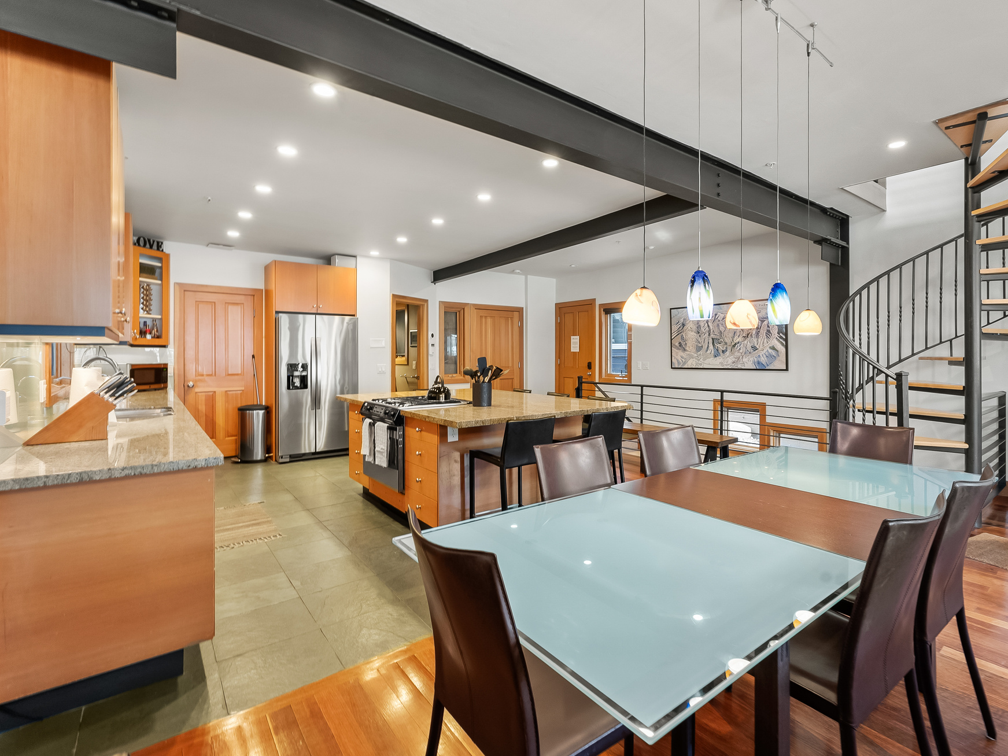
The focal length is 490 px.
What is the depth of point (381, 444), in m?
3.689
